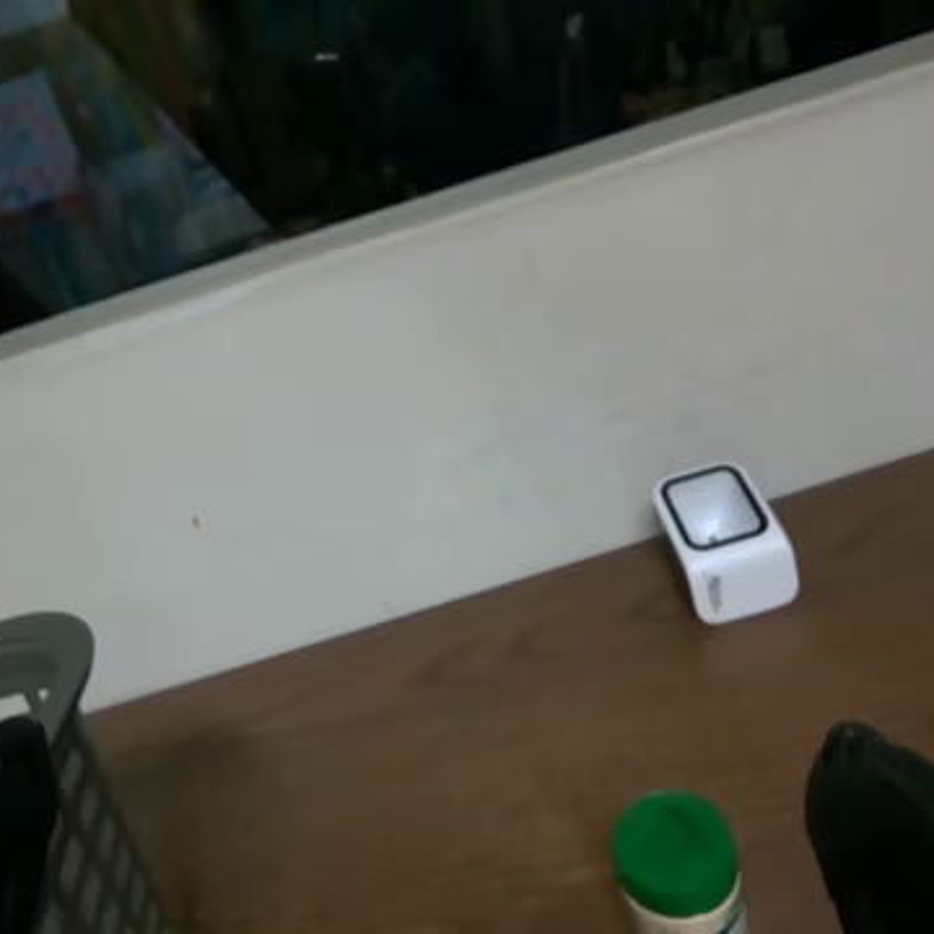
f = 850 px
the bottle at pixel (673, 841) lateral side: right
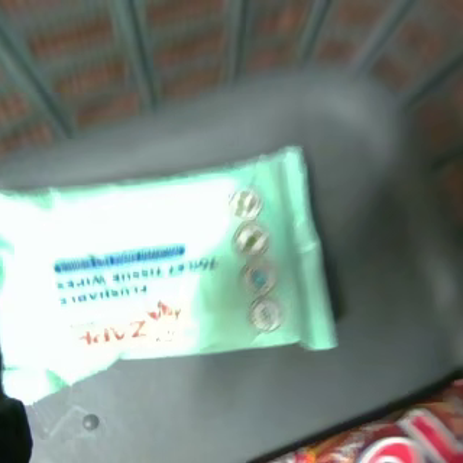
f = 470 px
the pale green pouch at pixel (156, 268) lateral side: left
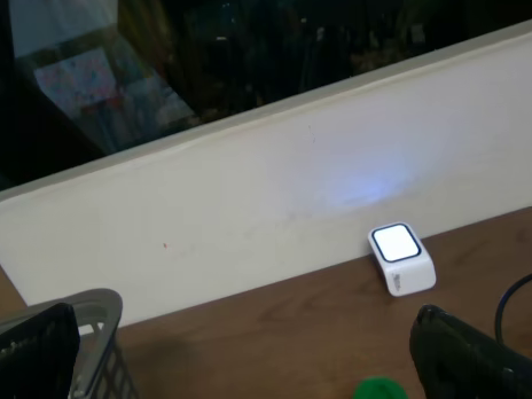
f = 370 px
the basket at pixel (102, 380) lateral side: left
